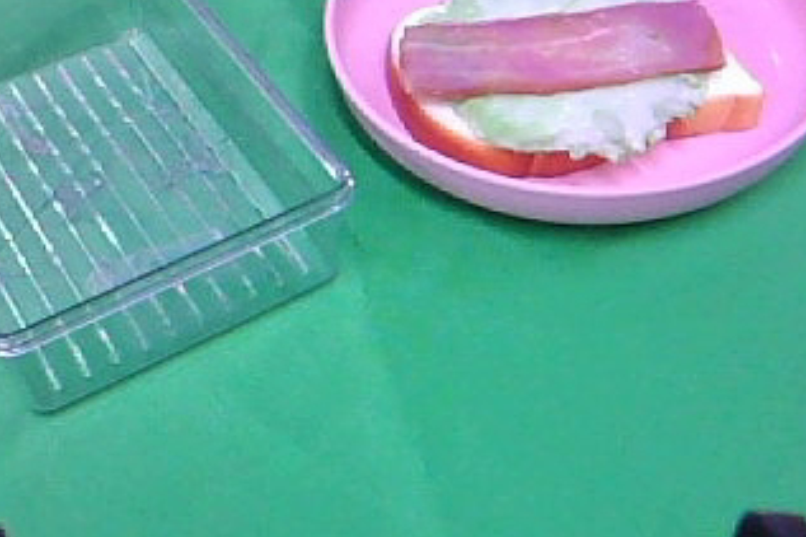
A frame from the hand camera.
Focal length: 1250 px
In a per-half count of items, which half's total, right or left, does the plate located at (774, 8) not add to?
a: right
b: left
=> b
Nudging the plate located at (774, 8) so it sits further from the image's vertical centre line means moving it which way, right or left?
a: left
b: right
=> b
